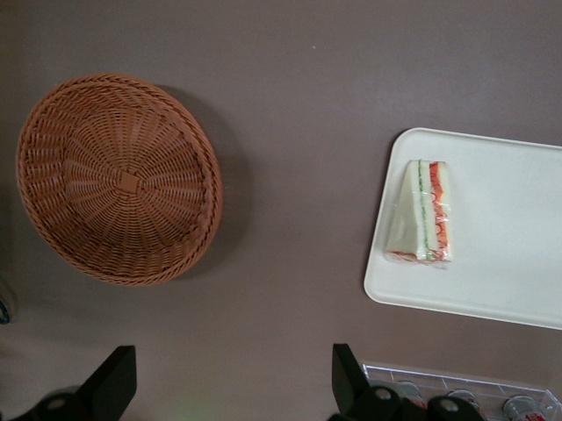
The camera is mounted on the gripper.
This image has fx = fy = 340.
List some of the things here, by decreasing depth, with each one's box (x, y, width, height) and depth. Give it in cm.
- metal can: [398, 381, 29, 28], 56.5 cm
- metal can: [448, 389, 39, 31], 56.1 cm
- clear plastic container: [363, 363, 199, 58], 55.8 cm
- brown wicker basket: [18, 74, 204, 212], 49.6 cm
- white tray: [364, 128, 198, 201], 47.3 cm
- wrapped sandwich: [386, 161, 67, 103], 42.5 cm

